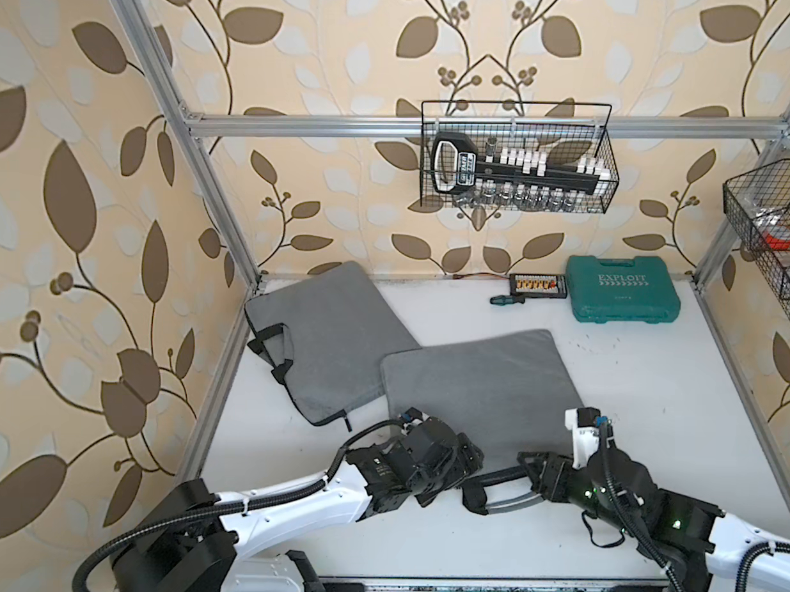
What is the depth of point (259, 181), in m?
1.06
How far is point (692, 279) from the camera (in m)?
1.26
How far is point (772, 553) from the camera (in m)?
0.51
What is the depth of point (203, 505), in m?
0.45
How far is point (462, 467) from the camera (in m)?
0.74
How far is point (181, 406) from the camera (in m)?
0.98
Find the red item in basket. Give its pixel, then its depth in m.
(779, 237), 0.825 m
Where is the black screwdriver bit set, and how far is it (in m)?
(549, 286), 1.190 m
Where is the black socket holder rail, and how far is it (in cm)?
(457, 163), 85.8 cm
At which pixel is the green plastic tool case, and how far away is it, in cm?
(602, 289), 114.2 cm
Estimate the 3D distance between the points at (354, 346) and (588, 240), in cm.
63.4
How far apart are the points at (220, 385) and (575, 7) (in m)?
1.04
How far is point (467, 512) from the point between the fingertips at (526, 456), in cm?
16.8
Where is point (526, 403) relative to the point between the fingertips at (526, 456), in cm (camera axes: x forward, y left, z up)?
16.9, -2.7, 5.9
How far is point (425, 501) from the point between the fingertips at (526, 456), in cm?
18.2
